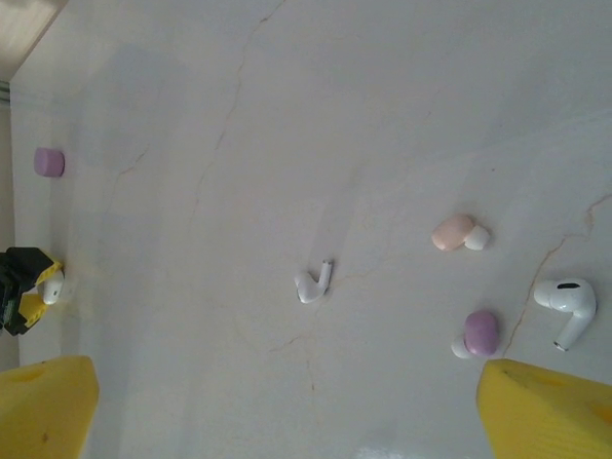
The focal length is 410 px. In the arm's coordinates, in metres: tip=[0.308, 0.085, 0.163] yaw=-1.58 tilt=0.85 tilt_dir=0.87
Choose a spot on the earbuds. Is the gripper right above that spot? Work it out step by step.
Earbuds: at (313, 283)
Spot straight below the gripper: (478, 306)
Gap right in the picture ~ -0.104 m
Gap up in the picture ~ 0.005 m
Picture right, in the arm's axes = (cos(yaw), sin(yaw)) = (cos(-1.58), sin(-1.58)) = (-0.009, -1.000)
Picture up, in the arm's axes = (-sin(yaw), cos(yaw)) = (1.000, -0.009)
Move = gap right * picture right + gap up * picture up = -0.104 * (-0.009, -1.000) + 0.005 * (1.000, -0.009) = (0.006, 0.104) m
Target = tip + move = (0.308, 0.085) + (0.006, 0.104) = (0.314, 0.189) m
Distance to move = sqrt(0.006**2 + 0.104**2) = 0.104 m
Lined up (within 0.02 m)? 0.104 >= 0.02, so no
